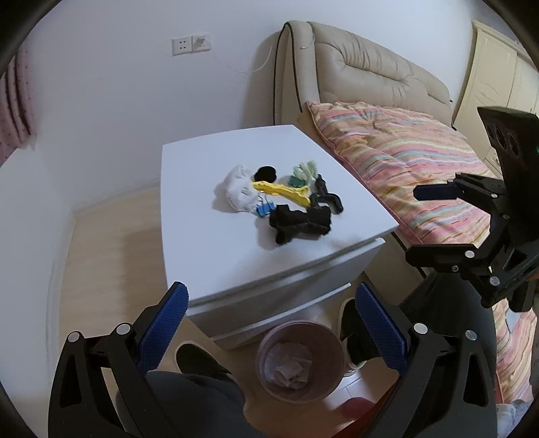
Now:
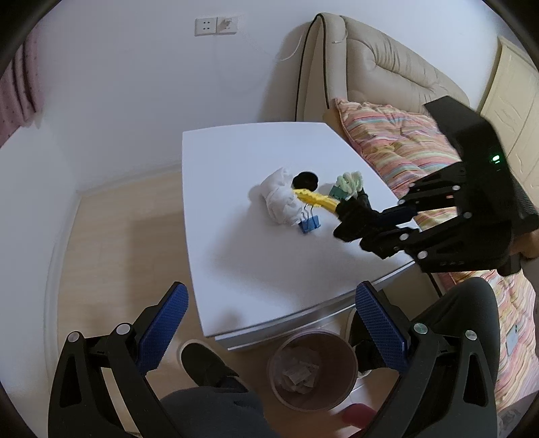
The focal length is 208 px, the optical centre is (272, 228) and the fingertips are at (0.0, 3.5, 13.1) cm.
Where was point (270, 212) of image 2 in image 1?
[229, 202]
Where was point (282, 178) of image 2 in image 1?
[239, 172]
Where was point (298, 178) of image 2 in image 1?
[258, 172]
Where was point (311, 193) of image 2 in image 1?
[268, 184]
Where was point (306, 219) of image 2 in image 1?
[262, 205]
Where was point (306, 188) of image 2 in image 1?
[264, 180]
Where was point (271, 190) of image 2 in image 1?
[229, 183]
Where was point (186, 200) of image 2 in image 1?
[163, 205]
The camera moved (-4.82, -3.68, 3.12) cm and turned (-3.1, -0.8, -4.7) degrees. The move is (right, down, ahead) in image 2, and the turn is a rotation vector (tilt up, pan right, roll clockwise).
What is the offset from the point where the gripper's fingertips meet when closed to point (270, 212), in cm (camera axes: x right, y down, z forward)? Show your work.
In image 1: (229, 202)
Lens distortion: small
Corrected for the turn = (229, 202) rotated by (3.1, 0.8, 4.7) degrees = (234, 187)
Disparity in x = 234 - 270 = -36 px
Pixels from centre = 234 - 272 = -38 px
Depth = (focal length * move right - pixels from centre * move ahead) / disparity = (208 * (-4.82) - (-38) * 3.12) / (-36) = (-1002.56 - (-118.56)) / (-36) = -884 / (-36) = 24.6 cm
Right of the camera = (x - centre x) * depth / focal length = (270 - 272) * 24.6 / 208 = -0.2 cm
Down from the camera = (y - centre y) * depth / focal length = (212 - 228) * 24.6 / 208 = -1.9 cm
Offset = (right, down, depth) - fingertips = (-0.2, -1.9, 24.6) - (0.0, 3.5, 13.1) = (-0.2, -5.4, 11.5) cm
If I closed now, would that point be between the fingertips? no
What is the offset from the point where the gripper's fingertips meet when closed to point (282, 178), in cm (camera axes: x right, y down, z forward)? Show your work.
In image 1: (239, 172)
Lens distortion: small
Corrected for the turn = (239, 172) rotated by (3.1, 0.8, 4.7) degrees = (247, 157)
Disparity in x = 247 - 282 = -35 px
Pixels from centre = 247 - 272 = -25 px
Depth = (focal length * move right - pixels from centre * move ahead) / disparity = (208 * (-4.82) - (-25) * 3.12) / (-35) = (-1002.56 - (-78)) / (-35) = -924.56 / (-35) = 26.4 cm
Right of the camera = (x - centre x) * depth / focal length = (282 - 272) * 26.4 / 208 = 1.3 cm
Down from the camera = (y - centre y) * depth / focal length = (178 - 228) * 26.4 / 208 = -6.3 cm
Offset = (right, down, depth) - fingertips = (1.3, -6.3, 26.4) - (0.0, 3.5, 13.1) = (1.3, -9.8, 13.3) cm
If I closed now, would that point be between the fingertips? no
